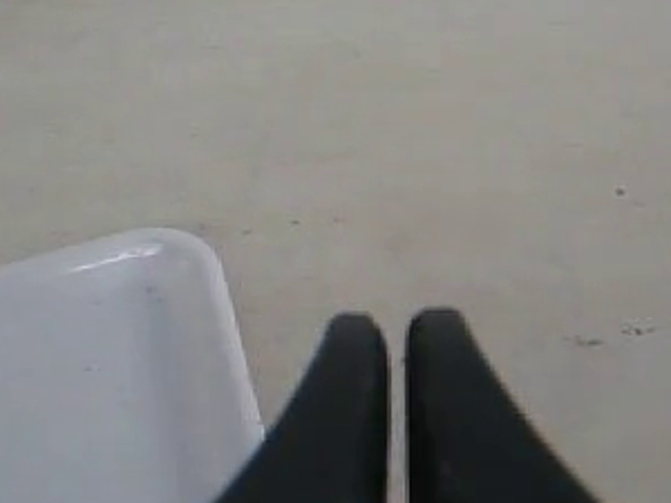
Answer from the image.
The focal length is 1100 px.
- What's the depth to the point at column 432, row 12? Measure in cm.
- 52.0 cm
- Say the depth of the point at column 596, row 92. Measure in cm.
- 45.6 cm
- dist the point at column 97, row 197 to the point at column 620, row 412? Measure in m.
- 0.220 m
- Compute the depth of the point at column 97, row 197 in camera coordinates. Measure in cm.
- 44.4 cm
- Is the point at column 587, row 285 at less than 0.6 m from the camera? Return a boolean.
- True
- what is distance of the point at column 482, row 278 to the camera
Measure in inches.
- 15.1 in
